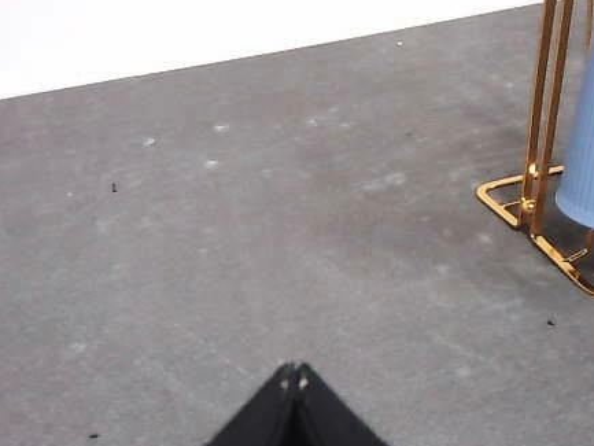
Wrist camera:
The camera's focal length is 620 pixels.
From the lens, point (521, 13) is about 73.8 cm away.
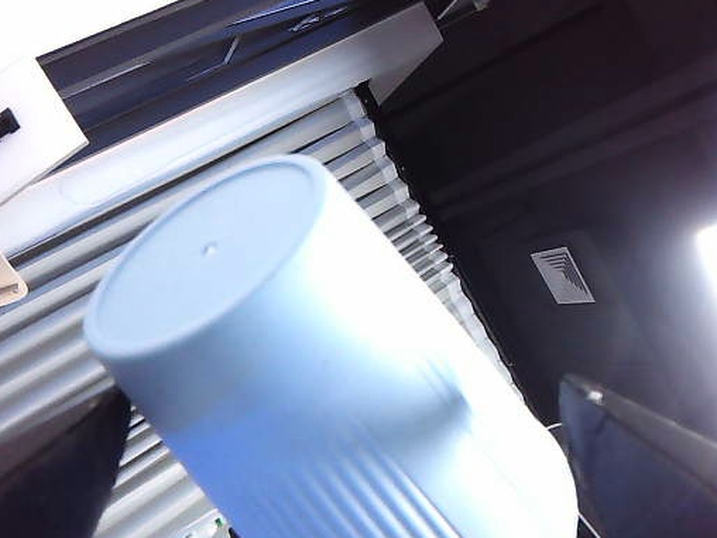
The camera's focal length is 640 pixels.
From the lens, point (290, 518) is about 11.2 cm away.
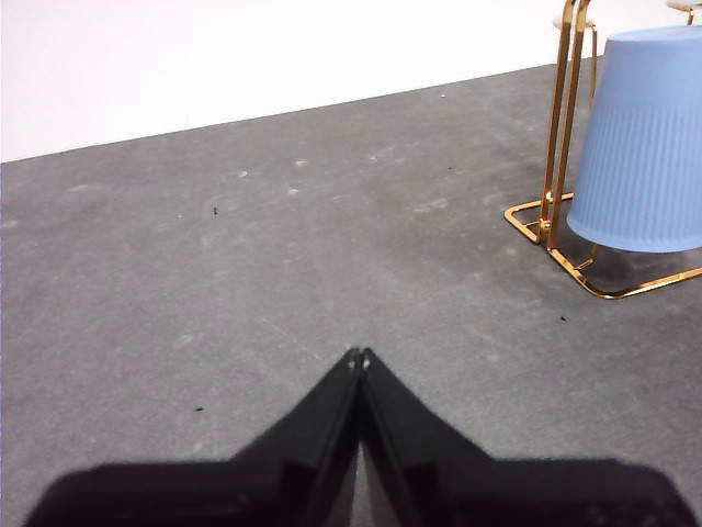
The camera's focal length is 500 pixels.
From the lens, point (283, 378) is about 29.6 cm away.
